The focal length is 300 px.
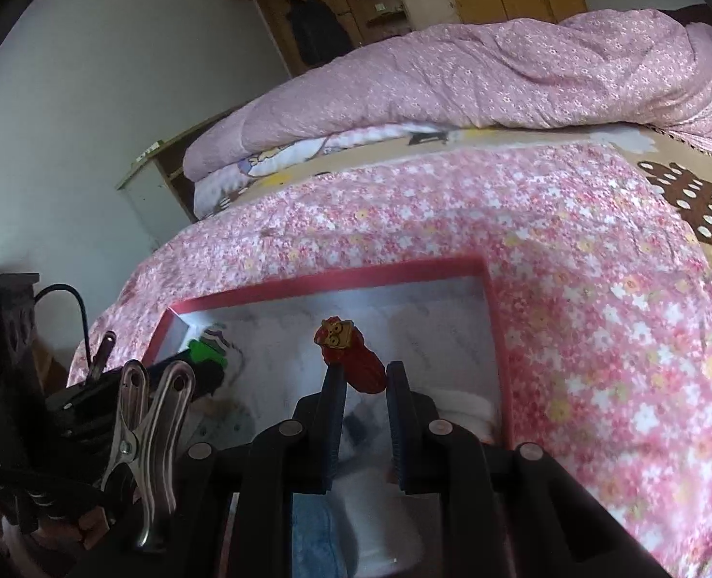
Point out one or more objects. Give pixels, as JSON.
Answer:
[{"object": "white container", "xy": [464, 407]}]

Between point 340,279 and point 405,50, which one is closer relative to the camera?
point 340,279

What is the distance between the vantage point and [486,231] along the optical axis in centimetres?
20.7

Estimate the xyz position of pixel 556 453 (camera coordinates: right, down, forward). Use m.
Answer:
(0.092, 0.076, 0.098)

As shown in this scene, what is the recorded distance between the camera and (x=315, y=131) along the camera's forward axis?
566 millimetres

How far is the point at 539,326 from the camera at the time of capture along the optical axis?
0.143 m

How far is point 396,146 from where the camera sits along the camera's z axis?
20.37 inches

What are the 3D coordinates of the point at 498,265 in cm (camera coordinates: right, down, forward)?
(9.4, -1.6, 18.1)

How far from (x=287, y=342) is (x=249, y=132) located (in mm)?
611

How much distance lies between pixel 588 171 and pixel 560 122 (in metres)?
0.185

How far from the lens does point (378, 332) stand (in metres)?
0.184

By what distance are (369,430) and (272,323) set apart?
11.6cm

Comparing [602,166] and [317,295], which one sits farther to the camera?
[602,166]

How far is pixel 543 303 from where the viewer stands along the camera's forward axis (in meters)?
0.148

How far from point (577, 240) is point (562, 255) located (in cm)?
3.4

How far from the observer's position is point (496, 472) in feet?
0.197

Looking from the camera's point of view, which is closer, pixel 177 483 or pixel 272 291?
pixel 177 483

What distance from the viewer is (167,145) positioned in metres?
1.082
